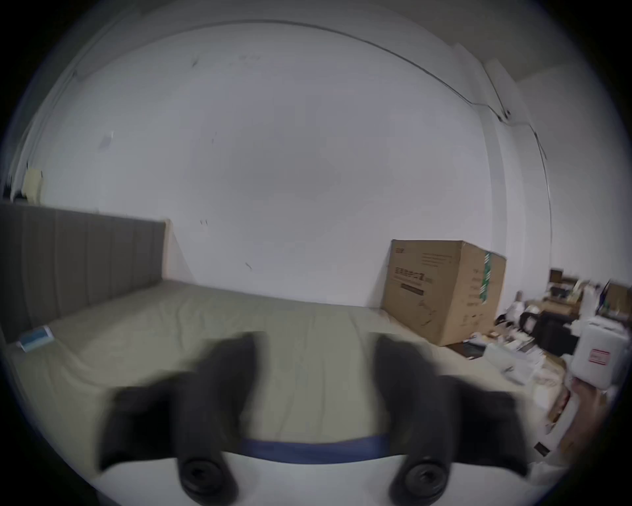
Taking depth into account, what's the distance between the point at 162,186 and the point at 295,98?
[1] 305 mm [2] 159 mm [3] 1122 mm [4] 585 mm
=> 3
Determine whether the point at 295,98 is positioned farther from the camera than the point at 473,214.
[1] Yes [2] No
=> 2
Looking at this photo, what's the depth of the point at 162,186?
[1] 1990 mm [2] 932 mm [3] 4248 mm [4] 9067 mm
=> 2
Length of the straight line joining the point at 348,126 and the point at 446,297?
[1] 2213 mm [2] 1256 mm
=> 2
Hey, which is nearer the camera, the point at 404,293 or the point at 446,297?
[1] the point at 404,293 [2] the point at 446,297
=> 2
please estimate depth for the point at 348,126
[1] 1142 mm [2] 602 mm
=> 1
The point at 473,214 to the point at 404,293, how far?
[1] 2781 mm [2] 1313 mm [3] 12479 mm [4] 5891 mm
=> 2
